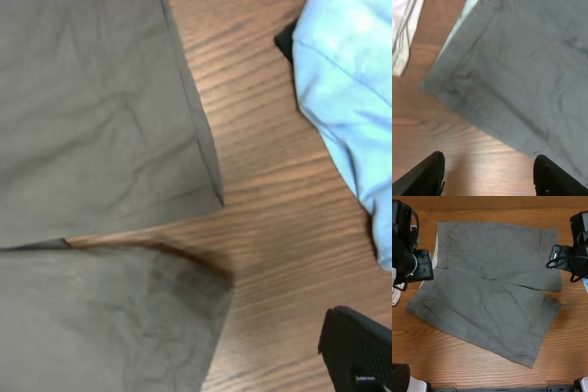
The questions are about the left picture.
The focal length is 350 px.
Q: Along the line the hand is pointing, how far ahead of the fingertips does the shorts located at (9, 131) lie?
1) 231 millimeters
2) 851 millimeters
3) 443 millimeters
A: 1
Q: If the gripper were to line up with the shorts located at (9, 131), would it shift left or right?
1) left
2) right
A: 1
